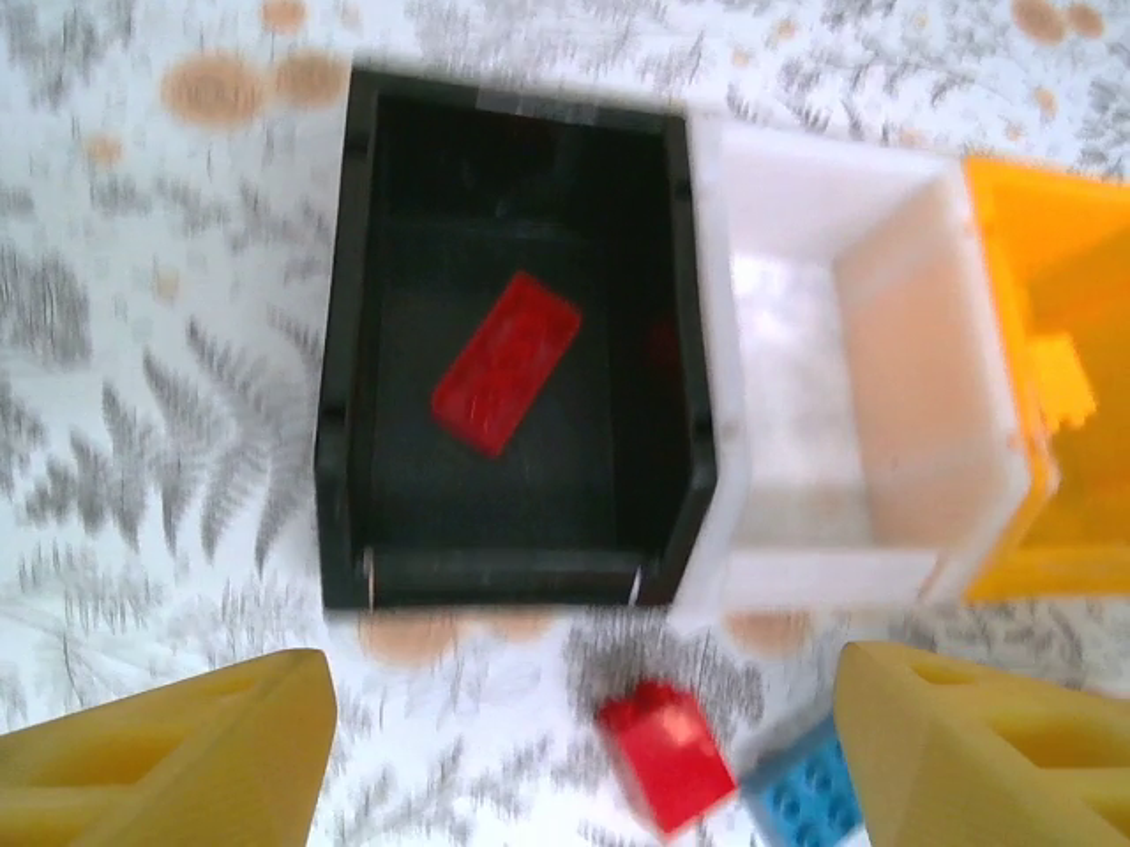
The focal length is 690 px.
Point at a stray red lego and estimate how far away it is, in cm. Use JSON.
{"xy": [666, 756], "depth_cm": 23.4}
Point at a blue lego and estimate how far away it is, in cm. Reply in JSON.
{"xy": [804, 794], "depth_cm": 25.3}
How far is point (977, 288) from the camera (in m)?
0.26
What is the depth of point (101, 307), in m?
0.26
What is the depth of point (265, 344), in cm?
27.3
